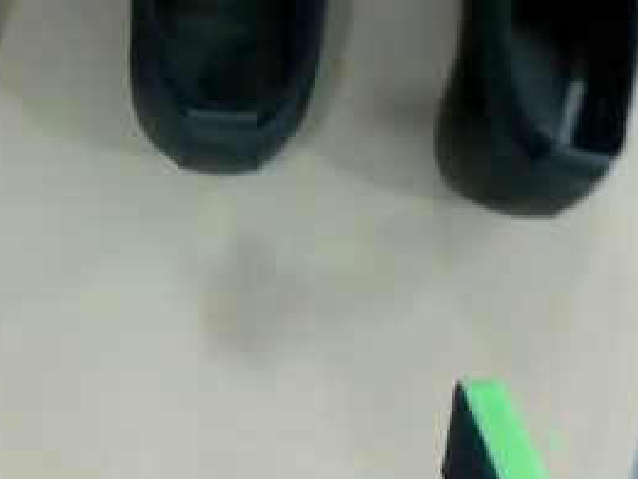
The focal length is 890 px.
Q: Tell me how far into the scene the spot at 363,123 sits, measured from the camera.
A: About 396 mm.
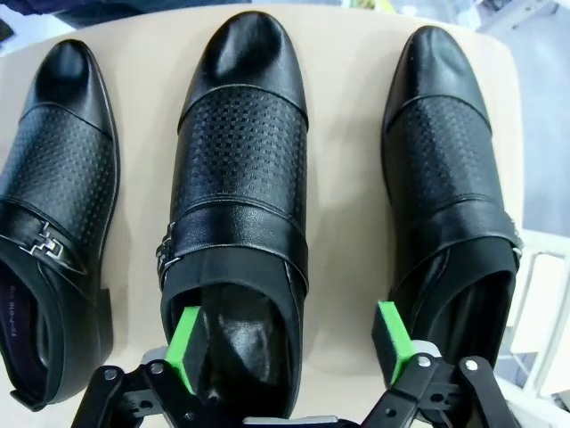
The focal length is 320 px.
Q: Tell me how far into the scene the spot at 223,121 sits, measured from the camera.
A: About 169 mm.
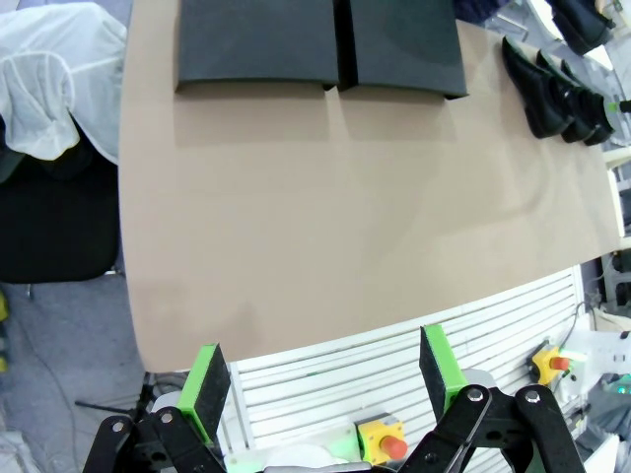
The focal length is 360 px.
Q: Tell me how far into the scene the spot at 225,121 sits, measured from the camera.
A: About 460 mm.
